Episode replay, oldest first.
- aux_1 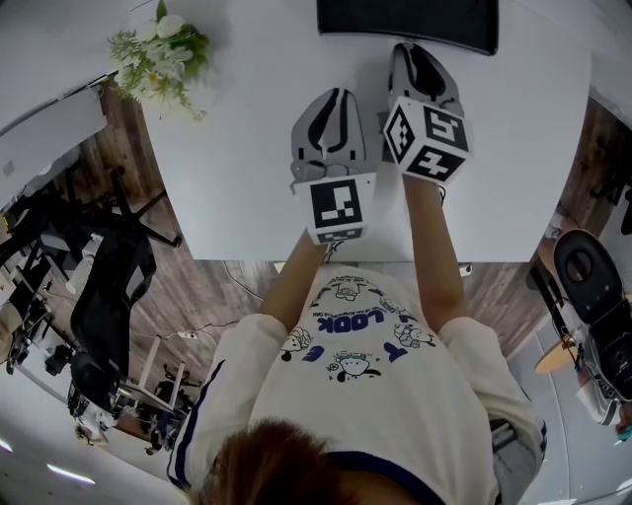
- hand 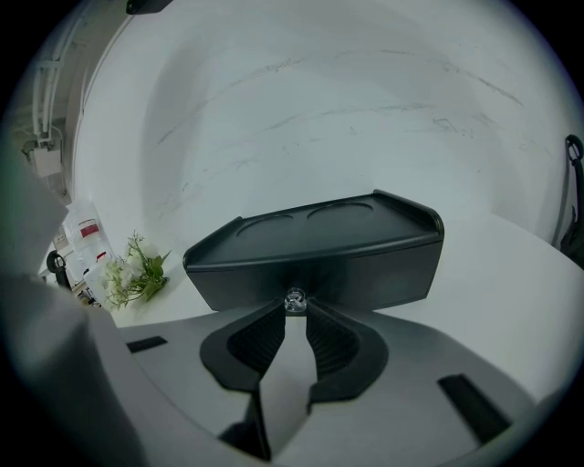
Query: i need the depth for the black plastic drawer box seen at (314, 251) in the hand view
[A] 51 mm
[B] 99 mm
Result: [B] 99 mm
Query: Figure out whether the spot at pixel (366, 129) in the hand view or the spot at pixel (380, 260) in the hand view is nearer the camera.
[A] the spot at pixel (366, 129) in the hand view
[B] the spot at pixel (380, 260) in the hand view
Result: [B] the spot at pixel (380, 260) in the hand view
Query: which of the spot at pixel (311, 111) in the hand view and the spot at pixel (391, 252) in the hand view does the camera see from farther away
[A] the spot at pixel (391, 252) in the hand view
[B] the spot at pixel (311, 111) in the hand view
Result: [B] the spot at pixel (311, 111) in the hand view
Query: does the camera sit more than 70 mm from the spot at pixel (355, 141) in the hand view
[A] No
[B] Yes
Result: [B] Yes
